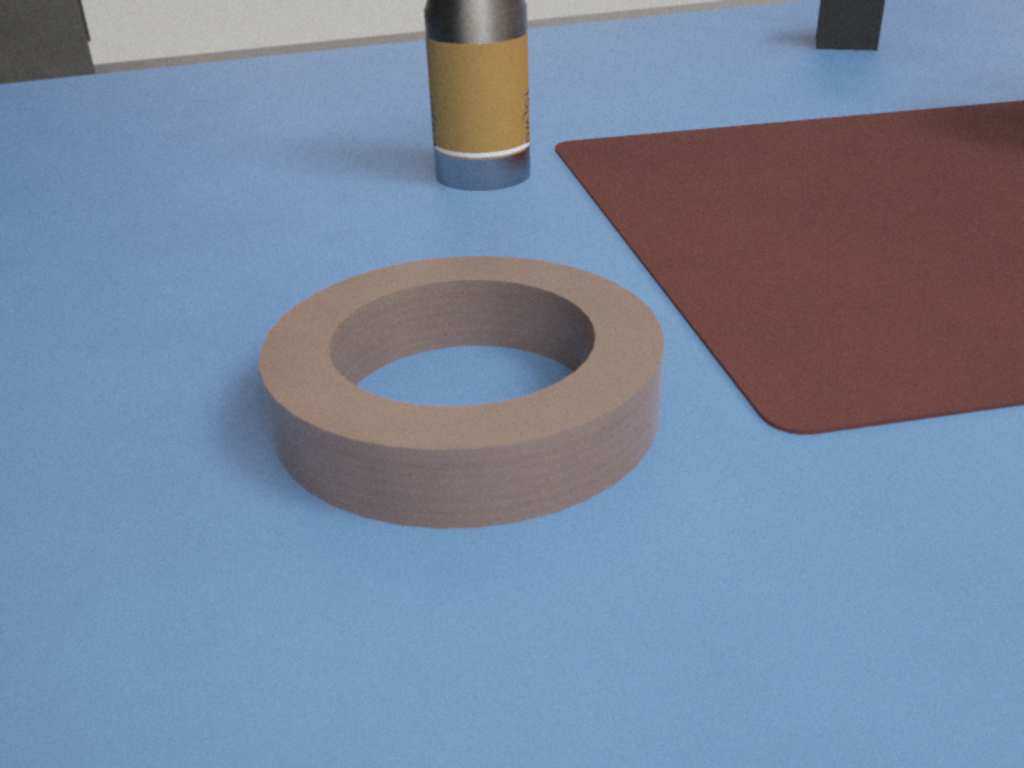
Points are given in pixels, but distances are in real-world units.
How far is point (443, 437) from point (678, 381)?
0.096 meters

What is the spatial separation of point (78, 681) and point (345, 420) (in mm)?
82

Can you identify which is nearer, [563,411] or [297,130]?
[563,411]

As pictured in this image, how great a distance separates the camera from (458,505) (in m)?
0.241

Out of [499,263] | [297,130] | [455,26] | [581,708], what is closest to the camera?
[581,708]

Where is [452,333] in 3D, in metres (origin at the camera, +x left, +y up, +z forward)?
(0.020, 0.017, 0.323)

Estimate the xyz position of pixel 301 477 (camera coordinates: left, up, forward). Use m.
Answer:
(0.056, -0.025, 0.259)

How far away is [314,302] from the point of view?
30.3 cm

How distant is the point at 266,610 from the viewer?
0.222 metres

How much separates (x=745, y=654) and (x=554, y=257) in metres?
0.212

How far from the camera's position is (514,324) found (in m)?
0.319

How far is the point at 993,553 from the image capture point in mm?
231

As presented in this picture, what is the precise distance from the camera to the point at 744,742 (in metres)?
0.187

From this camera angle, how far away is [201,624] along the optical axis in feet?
0.717

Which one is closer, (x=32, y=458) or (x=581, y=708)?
(x=581, y=708)

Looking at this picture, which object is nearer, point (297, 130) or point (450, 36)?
point (450, 36)

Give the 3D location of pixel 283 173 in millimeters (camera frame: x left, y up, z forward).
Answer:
(113, 104, 485)

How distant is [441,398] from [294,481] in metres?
0.055

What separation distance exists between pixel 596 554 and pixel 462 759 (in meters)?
0.065

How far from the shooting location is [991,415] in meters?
0.281

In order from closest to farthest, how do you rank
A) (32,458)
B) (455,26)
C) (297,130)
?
(32,458)
(455,26)
(297,130)

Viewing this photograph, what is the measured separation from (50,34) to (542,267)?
2.699 meters

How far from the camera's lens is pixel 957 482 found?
0.836 ft
